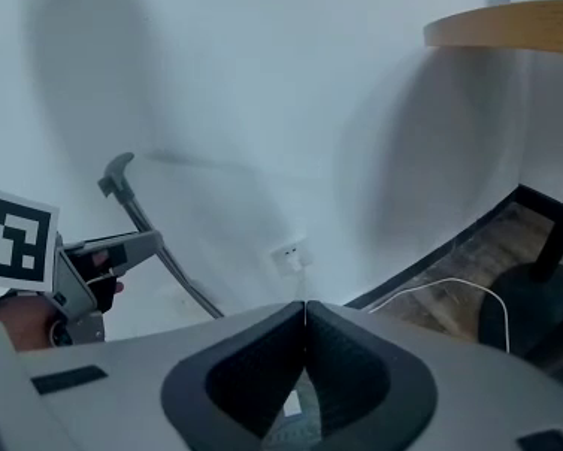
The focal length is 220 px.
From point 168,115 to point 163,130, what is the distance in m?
0.024

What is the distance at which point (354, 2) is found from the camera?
0.810 feet

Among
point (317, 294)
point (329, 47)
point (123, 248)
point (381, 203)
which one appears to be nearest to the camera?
point (123, 248)

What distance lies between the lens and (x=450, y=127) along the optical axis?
1.412 feet

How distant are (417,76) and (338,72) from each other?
18.8 centimetres

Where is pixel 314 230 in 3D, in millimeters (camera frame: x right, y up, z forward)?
(71, -12, 483)

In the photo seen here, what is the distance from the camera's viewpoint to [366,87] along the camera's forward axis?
0.337 meters

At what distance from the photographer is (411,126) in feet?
1.323

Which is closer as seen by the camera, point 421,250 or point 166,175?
point 166,175

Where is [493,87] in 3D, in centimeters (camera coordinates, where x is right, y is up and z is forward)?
(58.8, 37.5, 39.1)

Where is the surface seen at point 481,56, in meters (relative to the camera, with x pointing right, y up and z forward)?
(0.495, 0.416, 0.334)

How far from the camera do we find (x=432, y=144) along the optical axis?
17.45 inches

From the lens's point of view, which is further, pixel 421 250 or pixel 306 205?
pixel 421 250

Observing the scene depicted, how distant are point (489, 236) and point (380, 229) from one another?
61.5 cm

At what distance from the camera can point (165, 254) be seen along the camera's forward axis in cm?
26.7

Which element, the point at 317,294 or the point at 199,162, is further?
the point at 317,294

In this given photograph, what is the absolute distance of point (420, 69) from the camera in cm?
33.4

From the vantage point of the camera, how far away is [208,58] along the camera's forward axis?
10.37 inches

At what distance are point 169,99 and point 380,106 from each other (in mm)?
364

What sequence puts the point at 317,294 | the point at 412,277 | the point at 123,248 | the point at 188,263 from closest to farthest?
the point at 123,248 → the point at 188,263 → the point at 317,294 → the point at 412,277

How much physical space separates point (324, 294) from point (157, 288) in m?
0.413

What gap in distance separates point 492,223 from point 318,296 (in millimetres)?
820

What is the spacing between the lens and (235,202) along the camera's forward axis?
400 millimetres
